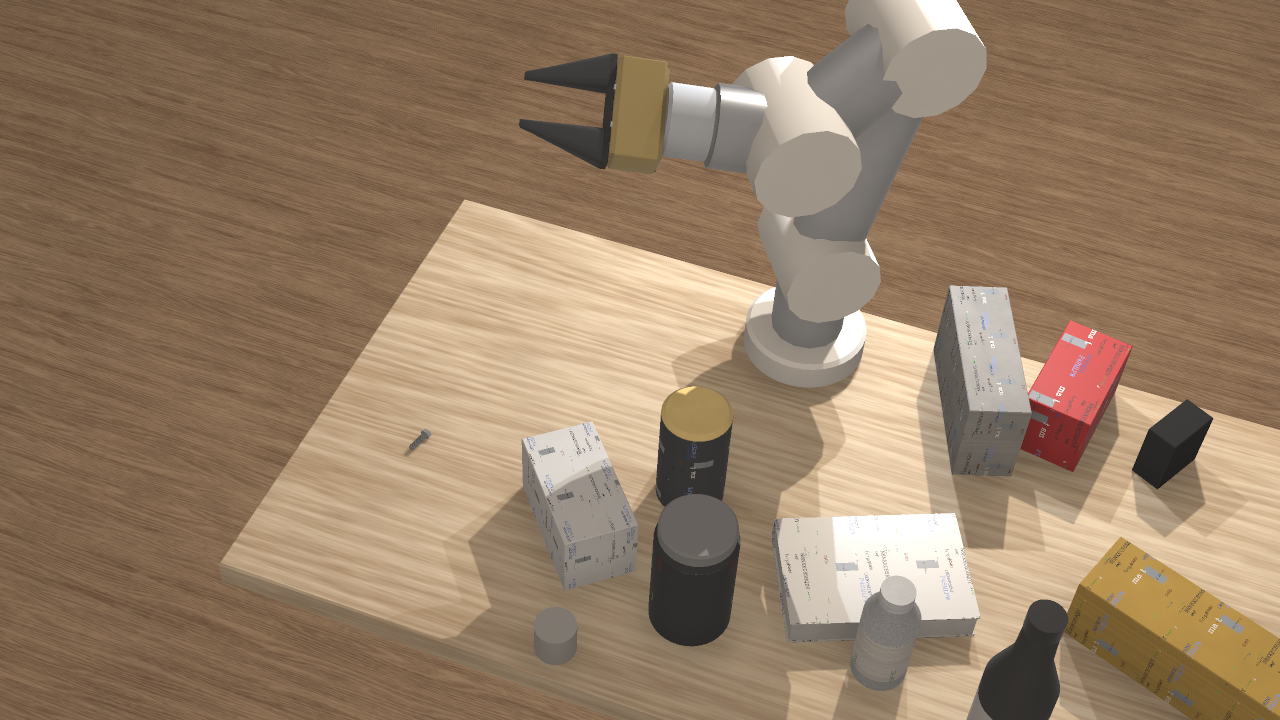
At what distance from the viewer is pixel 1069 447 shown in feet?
5.192

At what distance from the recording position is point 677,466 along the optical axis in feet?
4.898

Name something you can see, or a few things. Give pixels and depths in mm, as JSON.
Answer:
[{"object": "cylinder", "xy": [555, 635], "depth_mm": 1413}, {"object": "can", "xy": [693, 444], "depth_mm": 1463}]

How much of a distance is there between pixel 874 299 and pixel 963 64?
1.306m

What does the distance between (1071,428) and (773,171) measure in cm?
42.8

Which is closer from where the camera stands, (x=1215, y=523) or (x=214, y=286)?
(x=1215, y=523)

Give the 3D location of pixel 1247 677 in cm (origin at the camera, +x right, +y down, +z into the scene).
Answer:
(51.1, 26.7, 136.4)

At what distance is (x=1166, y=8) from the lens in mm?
3283

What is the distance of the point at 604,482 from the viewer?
1481 millimetres

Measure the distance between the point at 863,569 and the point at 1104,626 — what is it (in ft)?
0.709

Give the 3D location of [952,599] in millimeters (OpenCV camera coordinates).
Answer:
(281, 215, 1460)

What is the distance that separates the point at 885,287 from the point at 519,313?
1.128 meters

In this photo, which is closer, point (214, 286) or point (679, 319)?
point (679, 319)

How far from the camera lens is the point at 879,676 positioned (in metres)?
1.410

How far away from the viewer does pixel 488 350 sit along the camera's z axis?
168.4cm

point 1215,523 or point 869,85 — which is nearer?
point 869,85

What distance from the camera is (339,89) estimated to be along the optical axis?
301.1 centimetres

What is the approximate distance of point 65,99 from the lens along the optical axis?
2.962 meters
